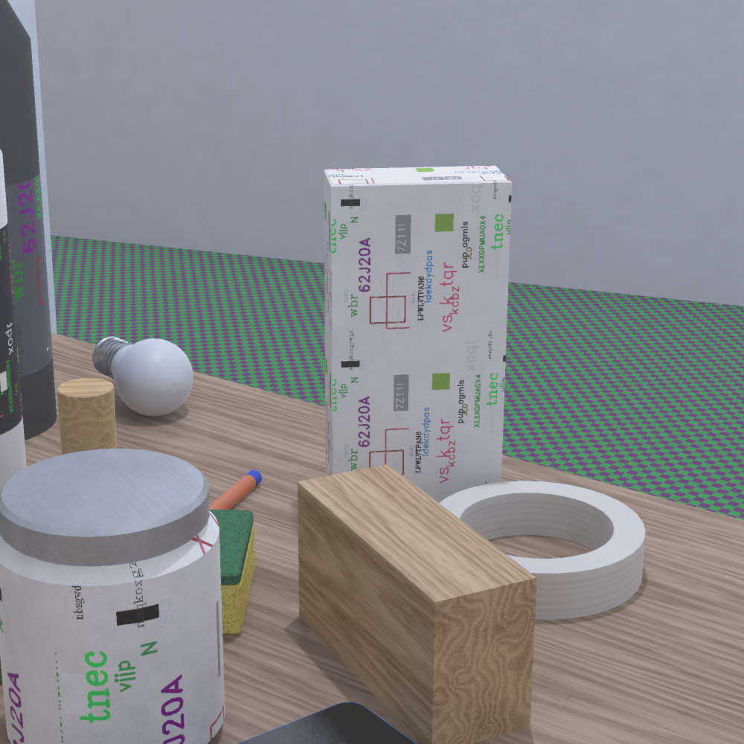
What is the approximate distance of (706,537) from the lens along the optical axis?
79.5 centimetres

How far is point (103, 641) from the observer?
1.842 ft

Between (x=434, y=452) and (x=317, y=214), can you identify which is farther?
(x=317, y=214)

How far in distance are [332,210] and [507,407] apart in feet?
6.87

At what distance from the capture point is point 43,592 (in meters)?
0.56

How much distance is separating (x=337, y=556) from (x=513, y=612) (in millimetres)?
94

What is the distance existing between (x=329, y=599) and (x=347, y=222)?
0.19 metres

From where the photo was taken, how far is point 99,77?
3809 millimetres

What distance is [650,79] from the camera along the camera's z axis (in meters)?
3.35

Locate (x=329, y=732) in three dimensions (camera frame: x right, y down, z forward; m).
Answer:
(-0.017, 0.143, 0.606)

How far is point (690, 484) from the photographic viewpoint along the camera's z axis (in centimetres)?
249.1

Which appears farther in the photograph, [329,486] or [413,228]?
[413,228]

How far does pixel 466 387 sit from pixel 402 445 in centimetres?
4.5

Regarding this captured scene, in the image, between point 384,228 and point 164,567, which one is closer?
point 164,567

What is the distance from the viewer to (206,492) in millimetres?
587

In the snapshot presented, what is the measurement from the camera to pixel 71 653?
56.3 cm

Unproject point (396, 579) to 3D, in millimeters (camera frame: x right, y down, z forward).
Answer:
(10, 83, 611)
